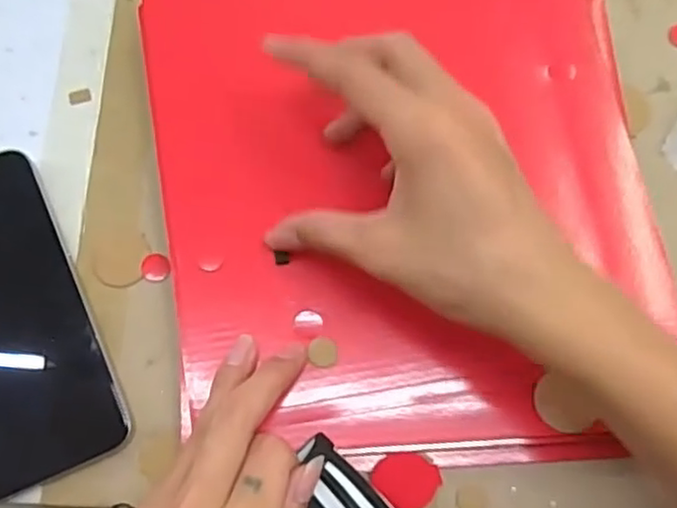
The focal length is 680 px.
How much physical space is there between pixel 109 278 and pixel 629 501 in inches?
10.22

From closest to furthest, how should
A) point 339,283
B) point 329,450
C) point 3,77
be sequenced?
point 329,450, point 339,283, point 3,77

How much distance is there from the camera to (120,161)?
345 millimetres

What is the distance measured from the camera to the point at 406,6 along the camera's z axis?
364 millimetres

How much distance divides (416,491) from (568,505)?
6.9cm

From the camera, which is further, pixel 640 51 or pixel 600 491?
pixel 640 51

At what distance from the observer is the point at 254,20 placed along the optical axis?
35.0cm

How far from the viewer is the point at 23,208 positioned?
319mm

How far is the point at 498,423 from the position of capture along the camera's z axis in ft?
1.009

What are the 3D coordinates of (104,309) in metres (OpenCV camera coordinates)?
(-0.114, 0.028, 0.319)

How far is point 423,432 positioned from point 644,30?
25.3cm

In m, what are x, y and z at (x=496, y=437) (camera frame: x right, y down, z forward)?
(0.070, 0.084, 0.307)

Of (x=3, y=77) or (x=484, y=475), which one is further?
(x=3, y=77)

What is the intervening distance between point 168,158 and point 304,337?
0.108 metres

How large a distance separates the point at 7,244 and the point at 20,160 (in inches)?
1.75

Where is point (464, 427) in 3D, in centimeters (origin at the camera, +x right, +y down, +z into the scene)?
(5.5, 7.9, 30.6)

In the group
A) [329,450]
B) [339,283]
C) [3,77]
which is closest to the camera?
[329,450]

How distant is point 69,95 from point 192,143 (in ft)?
0.275

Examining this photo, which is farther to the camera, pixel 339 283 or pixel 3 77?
pixel 3 77

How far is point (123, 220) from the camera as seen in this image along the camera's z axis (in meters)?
0.335

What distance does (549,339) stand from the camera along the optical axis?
0.797 feet

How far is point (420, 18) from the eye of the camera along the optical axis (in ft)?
1.191

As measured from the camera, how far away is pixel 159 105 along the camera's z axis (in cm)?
33.3
